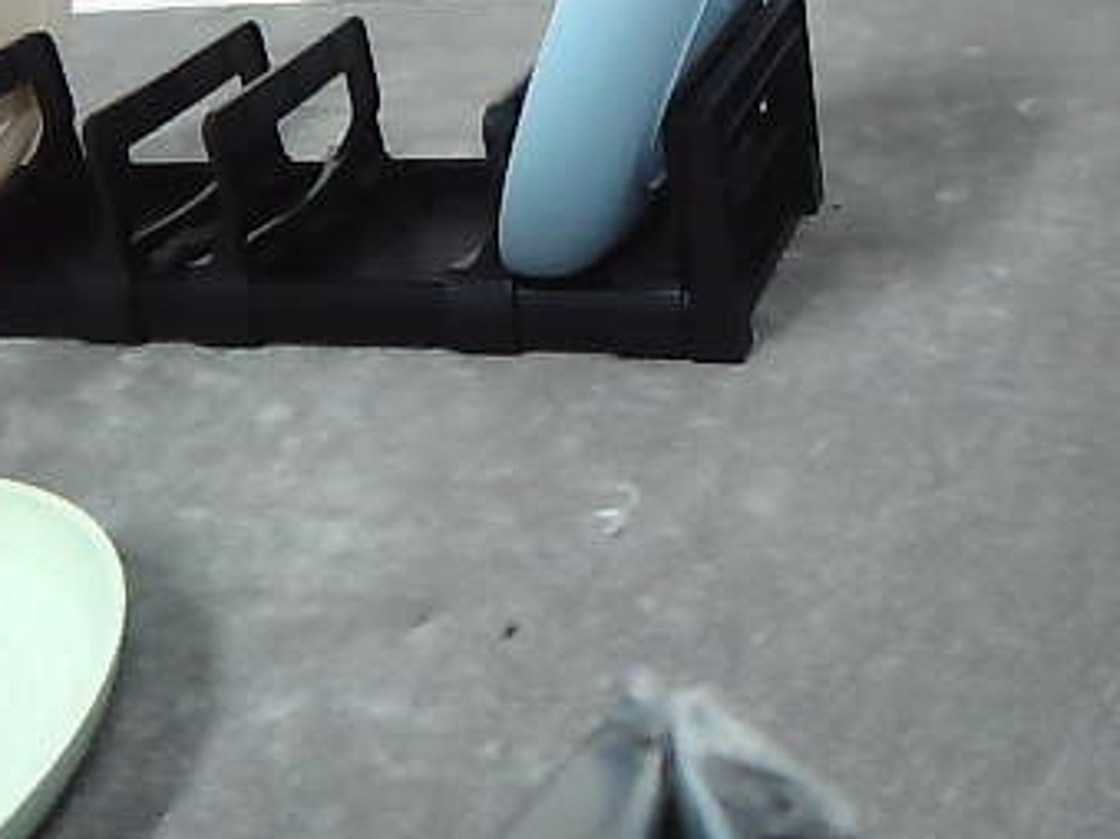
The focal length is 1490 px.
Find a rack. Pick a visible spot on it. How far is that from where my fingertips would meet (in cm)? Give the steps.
Where the fingertips would meet: pixel (669, 725), depth ≈ 13.4 cm
Rack: pixel (252, 242), depth ≈ 48.6 cm
Forward = object depth - fingertip depth = 48.6 - 13.4 = 35.2 cm
Right of the fingertips ≈ -13.6 cm
Down from the fingertips ≈ -9.0 cm
Straight-line distance = √(forward² + right² + down²) = √(35.2² + (-13.6)² + (-9.0)²) = 38.8 cm
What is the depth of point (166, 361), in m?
0.49
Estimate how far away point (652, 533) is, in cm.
37.2
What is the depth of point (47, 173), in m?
0.58
